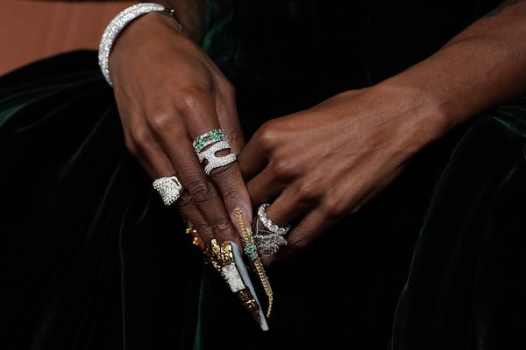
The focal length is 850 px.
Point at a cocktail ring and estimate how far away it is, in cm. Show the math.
Pixel: (268, 234)
Edges: (262, 204), (273, 254)
Span in pixels = sqrt((273 - 262)**2 + (254 - 204)**2) = 51 px
Physical span ~ 3.4 cm
Distance from the camera = focal length * physical span / span in pixels = 850 * 3.4 / 51 = 56.7 cm
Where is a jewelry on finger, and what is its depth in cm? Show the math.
Pixel: (254, 258)
Edges: (237, 209), (271, 312)
Span in pixels = sqrt((271 - 237)**2 + (312 - 209)**2) = 108 px
Physical span ~ 7.1 cm
Distance from the camera = focal length * physical span / span in pixels = 850 * 7.1 / 108 = 55.9 cm
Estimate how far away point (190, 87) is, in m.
0.575
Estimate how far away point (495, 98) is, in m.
0.573
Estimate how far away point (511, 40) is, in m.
0.569
